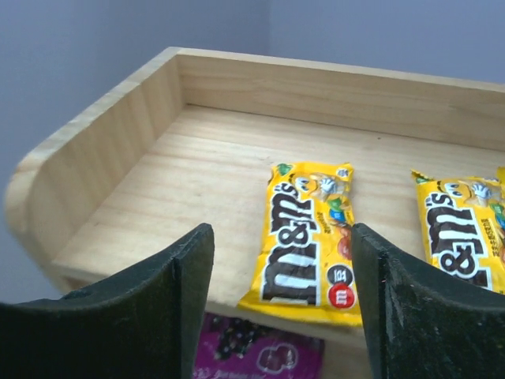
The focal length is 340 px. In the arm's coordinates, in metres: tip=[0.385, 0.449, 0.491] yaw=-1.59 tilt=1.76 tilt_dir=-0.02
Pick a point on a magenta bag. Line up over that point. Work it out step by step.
Magenta bag: pixel (248, 350)
Where the gripper would land: (281, 264)
Offset right in the picture ≈ -0.029 m
Offset up in the picture ≈ 0.036 m (measured in the arm's xy plane; from this camera angle, the point appears below the landing spot)
Picture right, in the arm's axes = (cos(yaw), sin(yaw)) = (cos(-1.59), sin(-1.59)) = (-0.019, -1.000)
Picture up, in the arm's axes = (-sin(yaw), cos(yaw)) = (1.000, -0.019)
Move = offset right × picture right + offset up × picture up = -0.029 × (-0.019, -1.000) + 0.036 × (1.000, -0.019) = (0.037, 0.028) m
New position = tip + move = (0.385, 0.449) + (0.037, 0.028) = (0.422, 0.477) m
Distance to move = √(0.037² + 0.028²) = 0.046 m
Lined up before moving (within 0.02 m)? 0.046 ≥ 0.02, so no
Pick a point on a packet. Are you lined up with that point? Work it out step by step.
Packet: pixel (303, 286)
Where the gripper would land: (281, 264)
Offset right in the picture ≈ 0.010 m
Offset up in the picture ≈ -0.010 m
Picture right, in the arm's axes = (cos(yaw), sin(yaw)) = (cos(-1.59), sin(-1.59)) = (-0.019, -1.000)
Picture up, in the arm's axes = (-sin(yaw), cos(yaw)) = (1.000, -0.019)
Move = offset right × picture right + offset up × picture up = 0.010 × (-0.019, -1.000) + (-0.010) × (1.000, -0.019) = (-0.010, -0.010) m
New position = tip + move = (0.385, 0.449) + (-0.010, -0.010) = (0.375, 0.439) m
Distance to move = √((-0.010)² + (-0.010)²) = 0.014 m
Lined up (within 0.02 m)? 0.014 < 0.02, so yes
